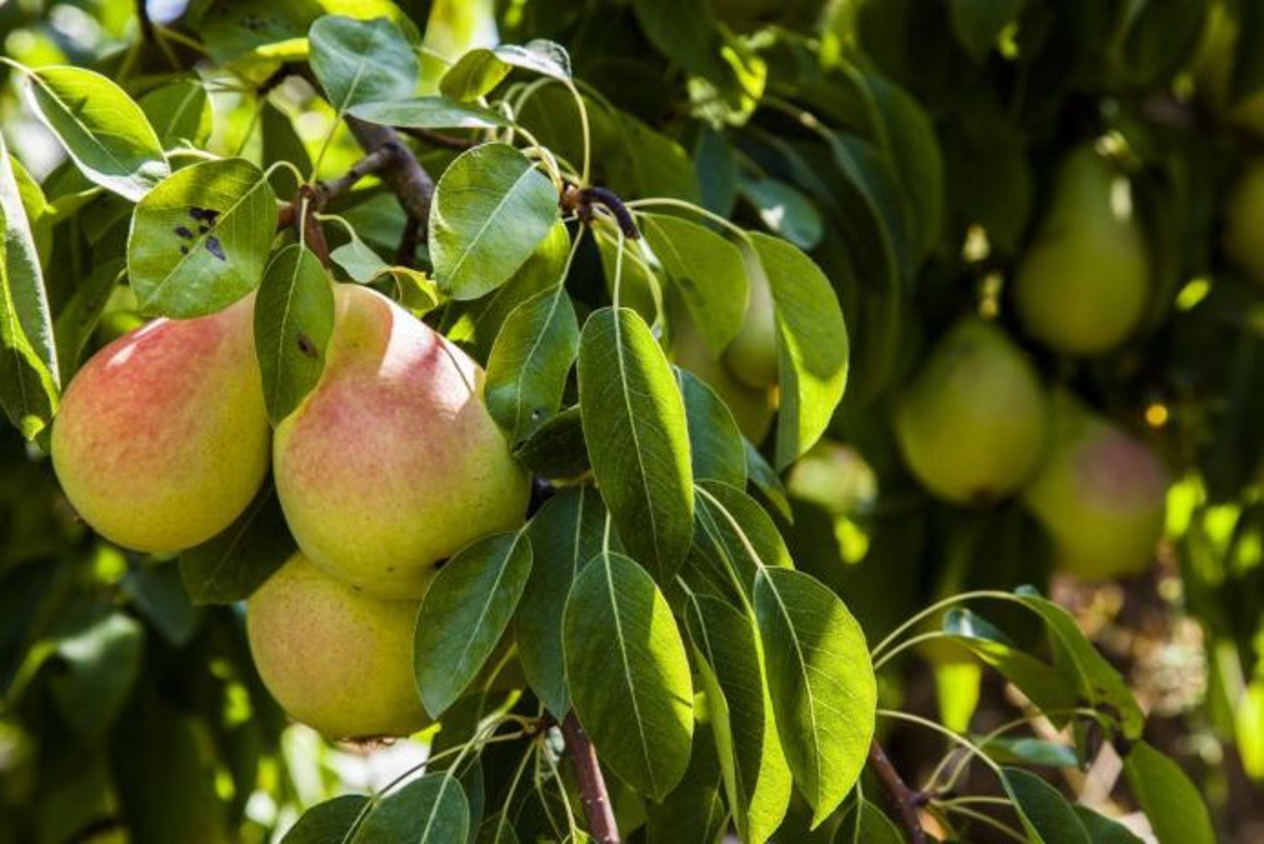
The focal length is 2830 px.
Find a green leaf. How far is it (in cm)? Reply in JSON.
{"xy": [637, 439], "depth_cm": 73.6}
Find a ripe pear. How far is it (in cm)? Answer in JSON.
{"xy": [393, 452], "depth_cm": 74.7}
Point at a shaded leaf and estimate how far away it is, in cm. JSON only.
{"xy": [628, 673], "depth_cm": 73.1}
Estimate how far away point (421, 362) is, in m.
0.765
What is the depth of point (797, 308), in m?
0.839
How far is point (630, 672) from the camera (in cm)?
73.1
